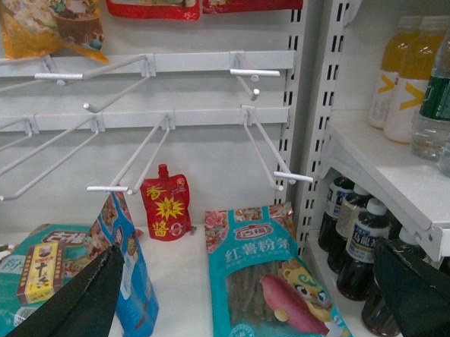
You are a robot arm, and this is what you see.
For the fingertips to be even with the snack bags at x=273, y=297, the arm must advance 0.245 metres.
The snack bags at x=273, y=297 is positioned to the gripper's right.
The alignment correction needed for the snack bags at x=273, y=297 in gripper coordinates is 0.078 metres right and 0.313 metres down.
